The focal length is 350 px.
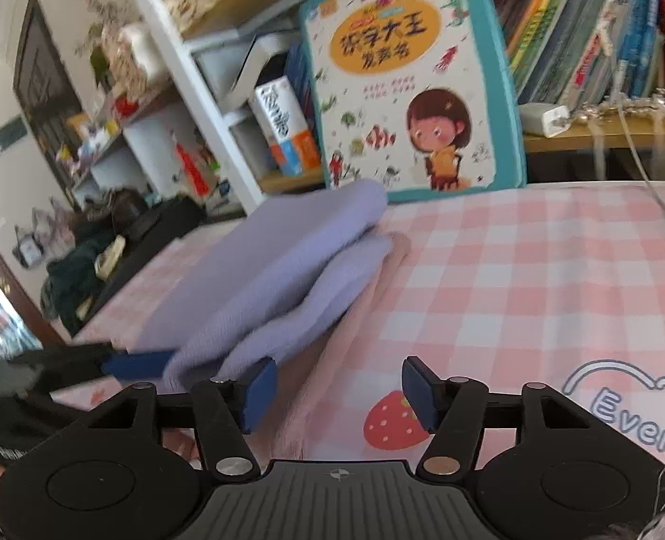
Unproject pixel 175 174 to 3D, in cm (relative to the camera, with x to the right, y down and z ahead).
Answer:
(-42.1, -26.0, 86.1)

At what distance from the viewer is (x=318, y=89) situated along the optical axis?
405mm

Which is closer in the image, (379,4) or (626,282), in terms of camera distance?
(626,282)

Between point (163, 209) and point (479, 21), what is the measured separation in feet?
2.187

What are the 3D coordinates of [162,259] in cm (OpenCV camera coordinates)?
(-32.0, -2.1, 60.9)

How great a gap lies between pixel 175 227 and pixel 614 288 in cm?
72.1

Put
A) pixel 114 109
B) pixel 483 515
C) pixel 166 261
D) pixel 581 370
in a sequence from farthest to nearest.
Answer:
1. pixel 114 109
2. pixel 166 261
3. pixel 581 370
4. pixel 483 515

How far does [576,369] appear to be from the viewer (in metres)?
0.142

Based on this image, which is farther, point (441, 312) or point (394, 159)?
point (394, 159)

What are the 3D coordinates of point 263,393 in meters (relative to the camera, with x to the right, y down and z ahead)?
(-0.022, 0.040, 0.107)

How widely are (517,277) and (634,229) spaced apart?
0.111 m

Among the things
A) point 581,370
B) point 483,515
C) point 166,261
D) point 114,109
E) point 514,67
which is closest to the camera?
point 483,515

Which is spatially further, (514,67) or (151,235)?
(151,235)

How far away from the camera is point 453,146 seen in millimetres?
319

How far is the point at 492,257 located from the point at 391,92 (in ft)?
0.702

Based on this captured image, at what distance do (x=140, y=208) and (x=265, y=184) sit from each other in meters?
0.292

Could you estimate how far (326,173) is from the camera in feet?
1.445

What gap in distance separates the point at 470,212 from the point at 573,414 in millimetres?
262

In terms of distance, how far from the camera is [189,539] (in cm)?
3.7

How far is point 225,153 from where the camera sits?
516mm

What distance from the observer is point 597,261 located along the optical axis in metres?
0.190

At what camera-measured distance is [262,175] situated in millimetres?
582

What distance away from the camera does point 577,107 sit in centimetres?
28.9
